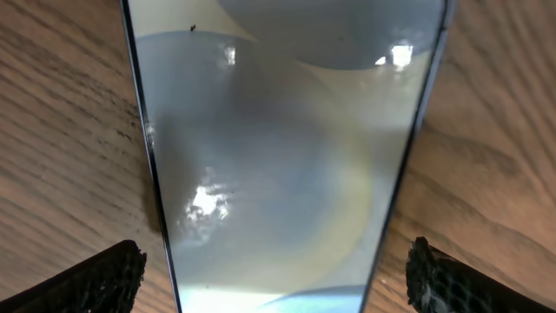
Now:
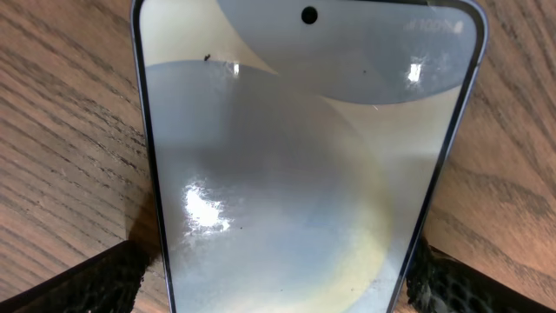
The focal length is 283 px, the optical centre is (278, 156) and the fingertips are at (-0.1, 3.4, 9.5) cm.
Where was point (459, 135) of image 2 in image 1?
[433, 100]
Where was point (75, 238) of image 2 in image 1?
[77, 210]
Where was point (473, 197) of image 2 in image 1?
[449, 160]
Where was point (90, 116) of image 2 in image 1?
[85, 89]
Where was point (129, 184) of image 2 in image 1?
[125, 156]
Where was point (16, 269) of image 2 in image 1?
[23, 240]
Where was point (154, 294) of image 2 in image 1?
[154, 262]
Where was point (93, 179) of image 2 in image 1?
[91, 152]
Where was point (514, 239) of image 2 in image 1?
[488, 199]
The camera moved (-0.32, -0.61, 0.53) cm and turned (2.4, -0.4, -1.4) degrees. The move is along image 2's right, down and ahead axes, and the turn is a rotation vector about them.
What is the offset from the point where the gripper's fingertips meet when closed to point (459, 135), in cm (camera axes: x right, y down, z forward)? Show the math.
In image 1: (433, 100)
Lens distortion: small
With the camera's turn undone = (433, 100) rotated by (-2.4, 0.4, 1.4) degrees = (436, 116)
Shift in x = 436 - 459 = -23 px
Pixels from centre = 436 - 278 = 158 px
Depth = (focal length * move right - pixels from centre * move ahead) / shift = (283 * (-0.32) - 158 * 0.53) / (-23) = (-90.56 - 83.74) / (-23) = -174.3 / (-23) = 7.6 cm
Right of the camera = (x - centre x) * depth / focal length = (459 - 278) * 7.6 / 283 = 4.9 cm
Down from the camera = (y - centre y) * depth / focal length = (135 - 156) * 7.6 / 283 = -0.6 cm
Offset = (right, down, depth) - fingertips = (4.9, -0.6, 7.6) - (-0.1, 3.4, 9.5) = (5.0, -4.0, -1.9) cm
Between the fingers? no
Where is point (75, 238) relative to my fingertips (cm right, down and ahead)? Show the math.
In image 1: (77, 210)
Lens distortion: small
With the camera's turn undone = (77, 210) rotated by (-2.4, 0.4, 1.4) degrees = (77, 217)
Shift in y = 217 - 238 = -21 px
Pixels from centre = 217 - 156 = 61 px
Depth = (focal length * move down - pixels from centre * move ahead) / shift = (283 * (-0.61) - 61 * 0.53) / (-21) = (-172.63 - 32.33) / (-21) = -204.96 / (-21) = 9.8 cm
Right of the camera = (x - centre x) * depth / focal length = (75 - 278) * 9.8 / 283 = -7.0 cm
Down from the camera = (y - centre y) * depth / focal length = (238 - 156) * 9.8 / 283 = 2.8 cm
Offset = (right, down, depth) - fingertips = (-7.0, 2.8, 9.8) - (-0.1, 3.4, 9.5) = (-6.9, -0.6, 0.3) cm
Between the fingers? no
